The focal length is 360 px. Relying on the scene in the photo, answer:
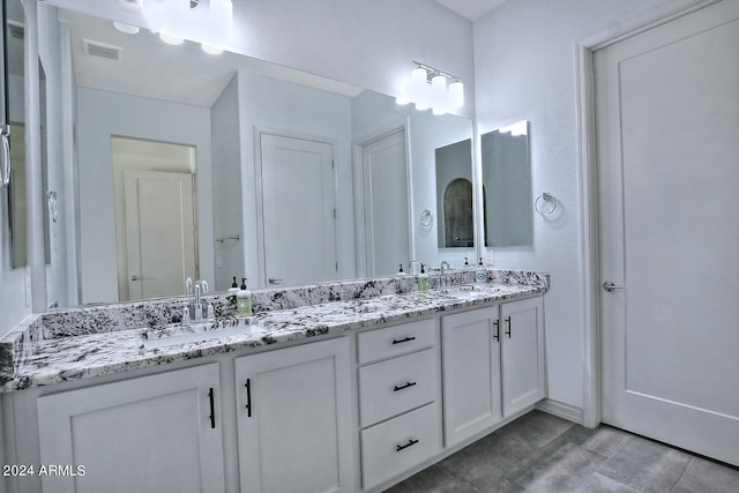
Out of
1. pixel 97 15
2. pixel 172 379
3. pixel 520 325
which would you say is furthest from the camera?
pixel 520 325

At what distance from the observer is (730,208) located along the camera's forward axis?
1716 millimetres

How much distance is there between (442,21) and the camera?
257cm

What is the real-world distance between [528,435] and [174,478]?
1.89 meters

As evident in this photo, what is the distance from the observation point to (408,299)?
2016 mm

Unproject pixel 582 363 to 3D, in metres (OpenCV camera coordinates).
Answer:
(1.30, 0.71, 2.20)

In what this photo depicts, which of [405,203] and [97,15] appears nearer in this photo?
[97,15]

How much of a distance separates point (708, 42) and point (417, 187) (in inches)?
63.9

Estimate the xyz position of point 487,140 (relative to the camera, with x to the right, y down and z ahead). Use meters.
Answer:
(0.89, -0.80, 2.70)

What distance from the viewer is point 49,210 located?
133cm

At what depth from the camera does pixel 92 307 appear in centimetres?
141

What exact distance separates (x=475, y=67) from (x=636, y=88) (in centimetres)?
114

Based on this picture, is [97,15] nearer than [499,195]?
Yes

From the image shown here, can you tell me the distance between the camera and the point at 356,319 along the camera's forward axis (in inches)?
58.3

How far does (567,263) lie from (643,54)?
122 centimetres

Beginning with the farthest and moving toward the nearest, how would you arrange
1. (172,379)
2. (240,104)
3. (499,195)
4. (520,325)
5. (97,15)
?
(499,195)
(520,325)
(240,104)
(97,15)
(172,379)

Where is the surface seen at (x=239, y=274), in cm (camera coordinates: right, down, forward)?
(-63, 13, 175)

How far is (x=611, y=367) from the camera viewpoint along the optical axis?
7.09 feet

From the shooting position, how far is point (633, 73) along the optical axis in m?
2.02

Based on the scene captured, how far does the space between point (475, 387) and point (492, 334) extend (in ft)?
1.00

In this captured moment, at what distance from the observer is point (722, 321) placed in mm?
1756

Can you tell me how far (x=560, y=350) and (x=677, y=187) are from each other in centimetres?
113
